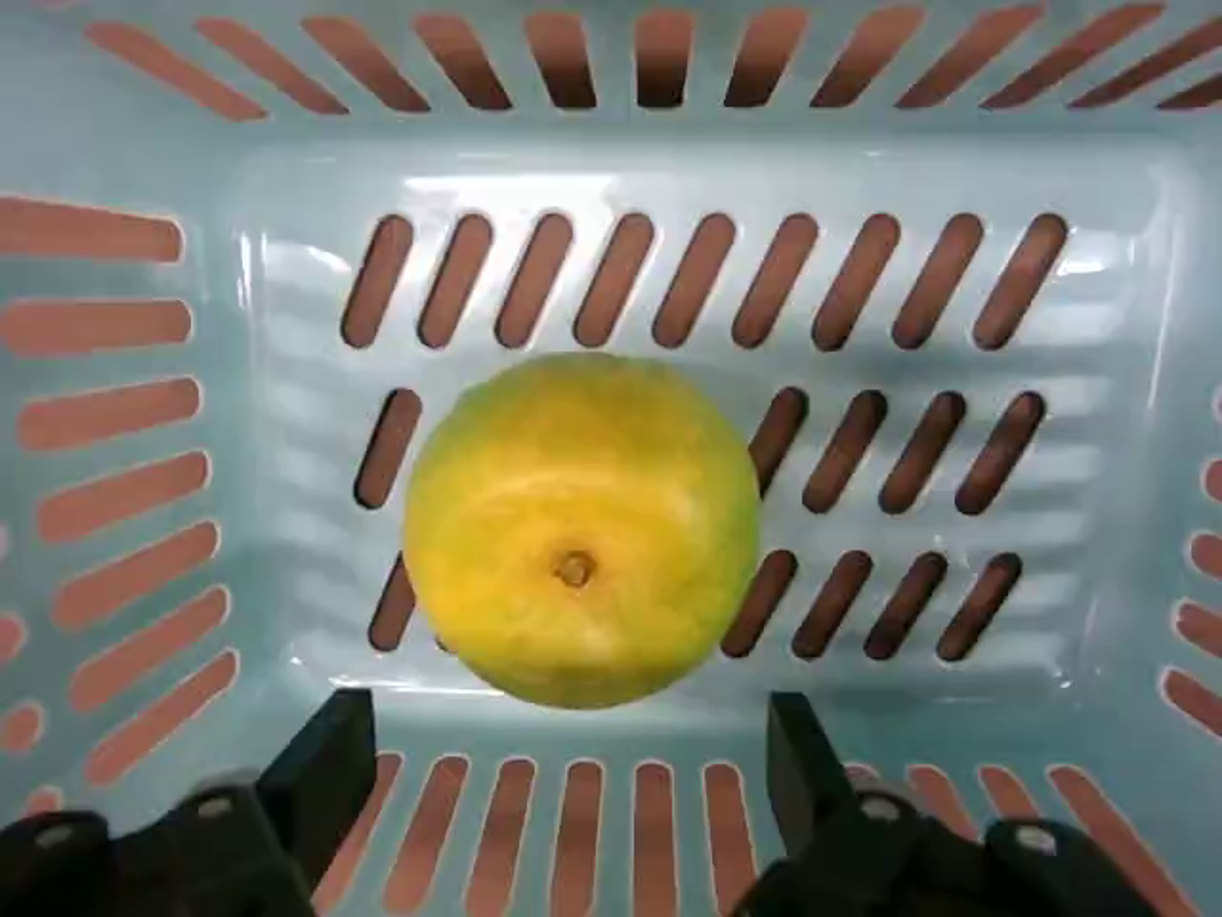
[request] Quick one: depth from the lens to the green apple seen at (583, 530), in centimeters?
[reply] I'd estimate 14.6 centimeters.
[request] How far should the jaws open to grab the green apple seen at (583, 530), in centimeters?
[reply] 7.7 centimeters wide.
